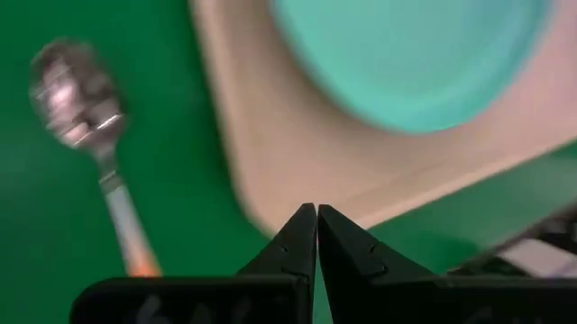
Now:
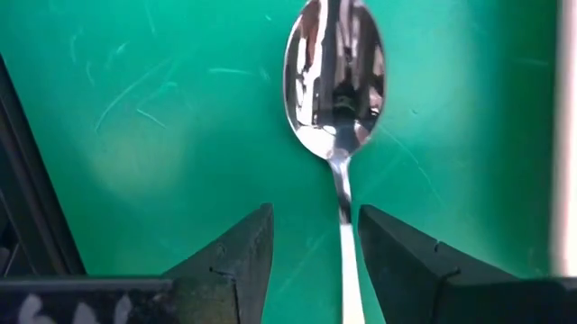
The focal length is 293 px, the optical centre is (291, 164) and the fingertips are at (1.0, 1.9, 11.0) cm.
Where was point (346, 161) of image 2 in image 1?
[111, 146]
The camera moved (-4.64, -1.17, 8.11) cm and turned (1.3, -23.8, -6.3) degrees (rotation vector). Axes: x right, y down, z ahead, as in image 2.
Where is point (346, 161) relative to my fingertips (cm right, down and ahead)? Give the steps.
Match in image 1: (111, 146)
Lens distortion: small
Without the rotation = (111, 146) rotated by (-1.3, 23.8, 6.3) degrees = (253, 144)
Shift in x = 253 - 346 = -93 px
Pixels from centre = 253 - 291 = -38 px
Depth = (focal length · move right - pixels from centre · move ahead) / shift = (293 · (-4.64) - (-38) · 8.11) / (-93) = (-1359.52 - (-308.18)) / (-93) = -1051.34 / (-93) = 11.3 cm
Right of the camera = (x - centre x) · depth / focal length = (346 - 291) · 11.3 / 293 = 2.1 cm
Down from the camera = (y - centre y) · depth / focal length = (161 - 164) · 11.3 / 293 = -0.1 cm
Offset = (right, down, depth) - fingertips = (2.1, -0.1, 11.3) - (1.0, 1.9, 11.0) = (1.1, -2.0, 0.3) cm
Between the fingers? maybe
